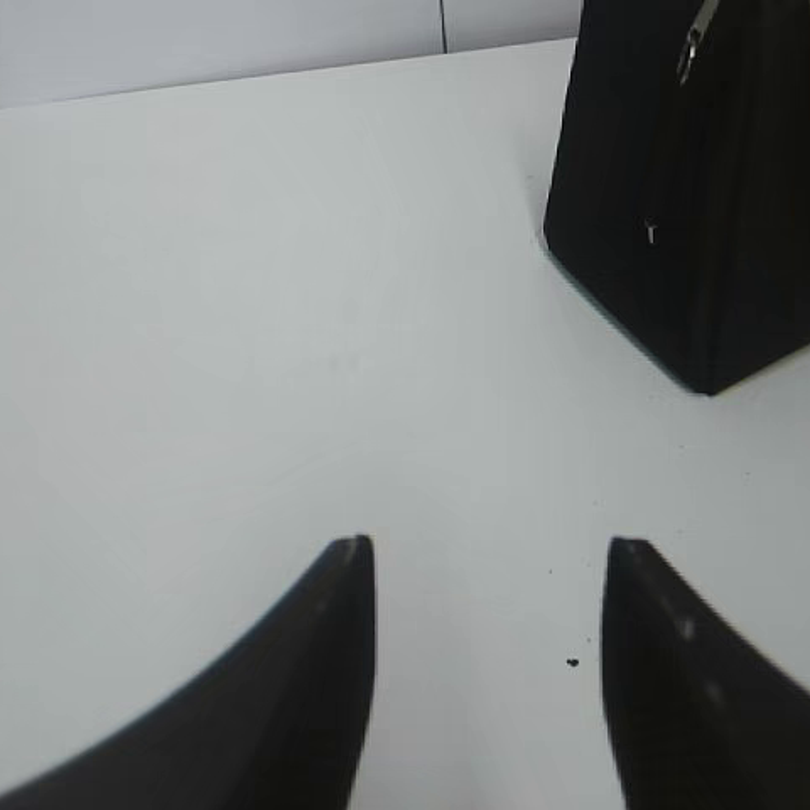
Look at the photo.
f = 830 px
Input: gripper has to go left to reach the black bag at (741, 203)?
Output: no
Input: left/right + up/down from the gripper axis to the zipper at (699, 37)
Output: 0.082 m to the right and 0.084 m up
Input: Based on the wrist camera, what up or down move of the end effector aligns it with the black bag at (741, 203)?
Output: 0.021 m up
